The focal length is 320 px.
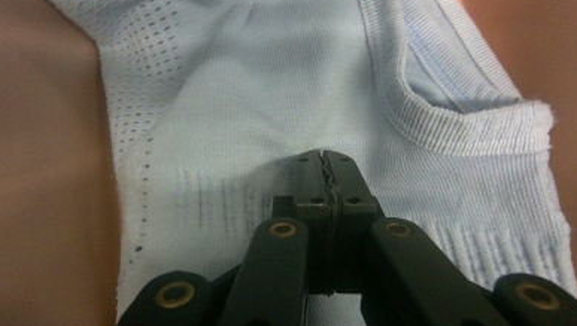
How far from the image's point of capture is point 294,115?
0.139m

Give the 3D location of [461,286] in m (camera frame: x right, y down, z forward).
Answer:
(0.031, 0.022, 0.056)

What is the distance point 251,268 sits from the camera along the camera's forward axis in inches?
2.42

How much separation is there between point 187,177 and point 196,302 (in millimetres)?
66

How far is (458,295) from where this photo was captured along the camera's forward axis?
0.179ft

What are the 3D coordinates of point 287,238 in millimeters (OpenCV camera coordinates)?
(0, 16, 69)

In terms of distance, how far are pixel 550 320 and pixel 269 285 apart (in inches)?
1.85

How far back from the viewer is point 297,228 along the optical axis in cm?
7.2

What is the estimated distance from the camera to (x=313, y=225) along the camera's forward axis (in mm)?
77

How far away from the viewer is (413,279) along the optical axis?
6.0cm

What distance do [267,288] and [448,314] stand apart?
0.099 ft

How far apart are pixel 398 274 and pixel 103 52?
15.1 centimetres

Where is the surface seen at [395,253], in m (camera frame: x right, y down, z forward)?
(0.022, 0.019, 0.067)

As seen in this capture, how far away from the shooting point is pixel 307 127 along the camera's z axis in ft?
0.455

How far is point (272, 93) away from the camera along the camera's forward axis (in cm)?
13.9

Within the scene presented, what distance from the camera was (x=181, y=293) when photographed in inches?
2.36
